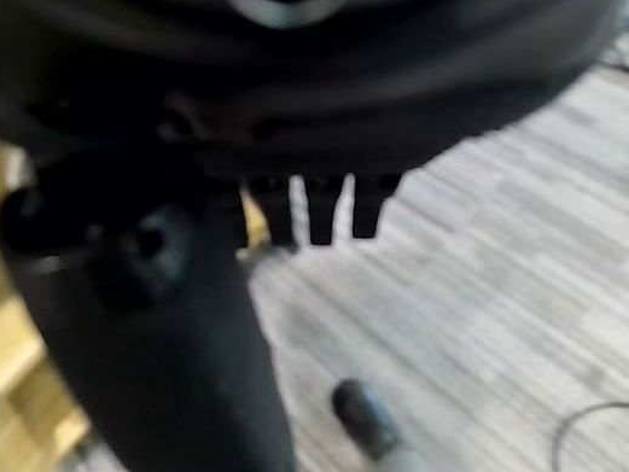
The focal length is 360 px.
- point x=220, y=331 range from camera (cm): 7.8
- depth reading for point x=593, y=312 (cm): 53.8
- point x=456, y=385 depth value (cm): 53.8
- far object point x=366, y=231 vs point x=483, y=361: point x=483, y=361
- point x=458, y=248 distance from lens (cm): 61.1
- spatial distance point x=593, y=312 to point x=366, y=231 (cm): 58.3
